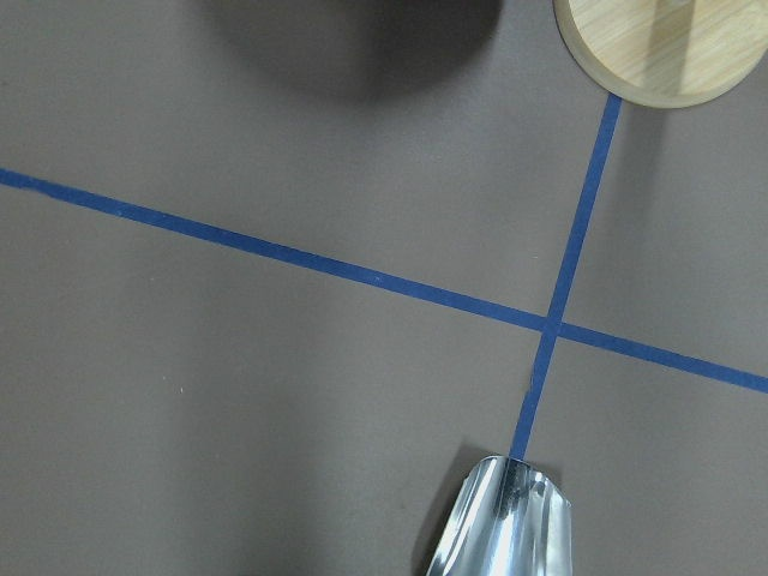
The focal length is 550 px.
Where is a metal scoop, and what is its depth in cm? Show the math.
Location: (508, 528)
Edge pixels: (450, 516), (569, 516)
Size in pixels = 569 − 450 = 119 px
True size ≈ 7.5 cm
Distance from the camera = focal length × true size ÷ size in pixels = 550 × 7.5 ÷ 119 = 34.7 cm
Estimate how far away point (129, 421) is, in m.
0.35
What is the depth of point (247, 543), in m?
0.35
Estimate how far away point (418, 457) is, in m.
0.36
